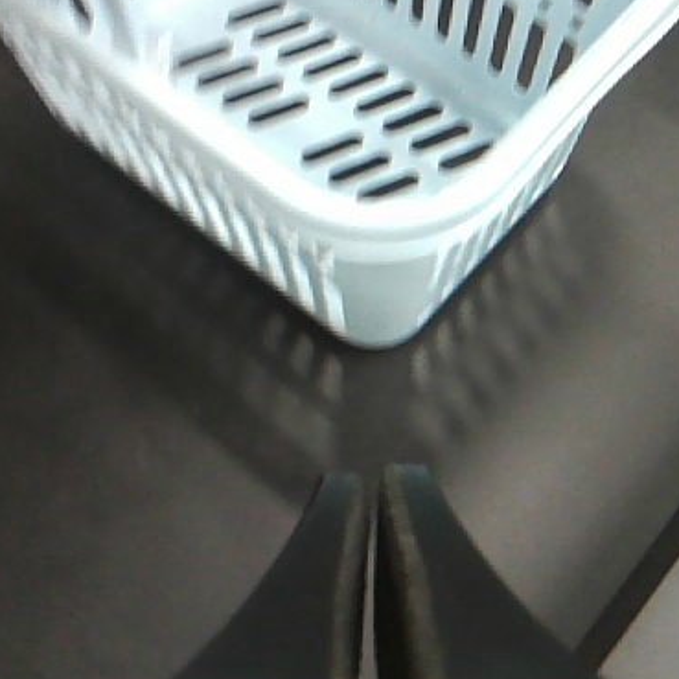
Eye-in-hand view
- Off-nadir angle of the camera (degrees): 26
